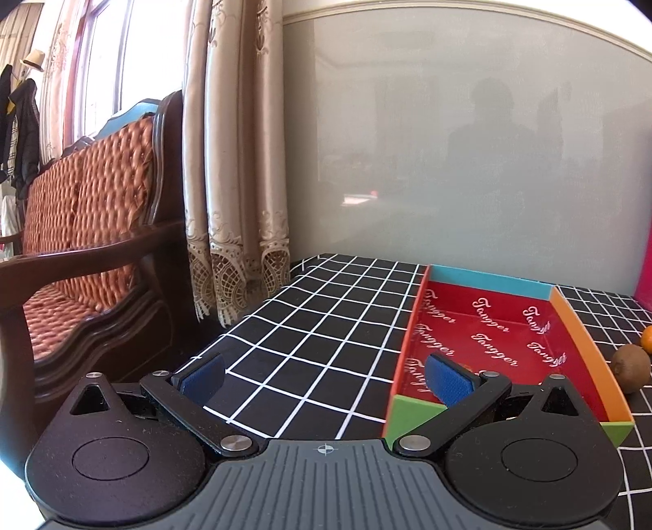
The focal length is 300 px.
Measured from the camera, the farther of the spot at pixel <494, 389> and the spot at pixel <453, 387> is the spot at pixel <453, 387>.
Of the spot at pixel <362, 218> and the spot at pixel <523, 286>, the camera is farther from the spot at pixel <362, 218>.
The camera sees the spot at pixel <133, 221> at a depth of 570 mm.
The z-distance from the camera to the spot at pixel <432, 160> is 498 mm.
